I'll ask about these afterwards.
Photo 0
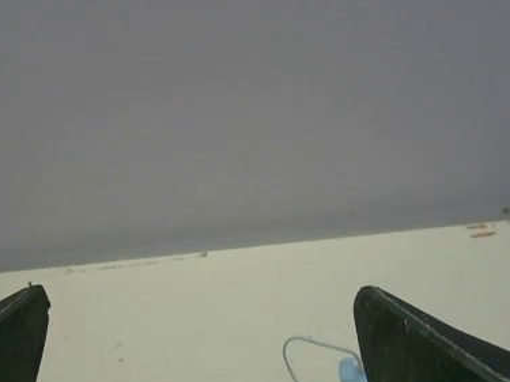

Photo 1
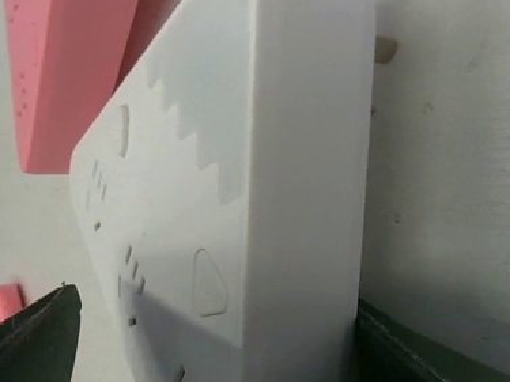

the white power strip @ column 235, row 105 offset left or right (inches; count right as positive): +0.3
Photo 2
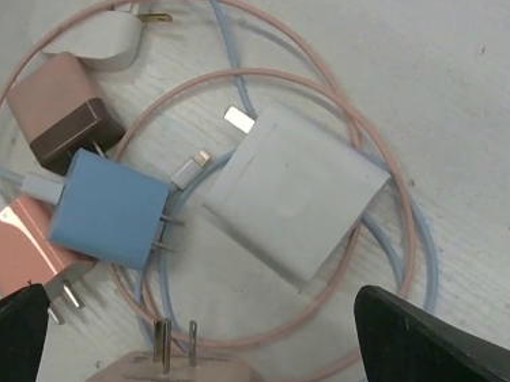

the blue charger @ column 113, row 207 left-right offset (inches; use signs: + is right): -1.5
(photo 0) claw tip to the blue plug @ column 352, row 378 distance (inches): 16.1
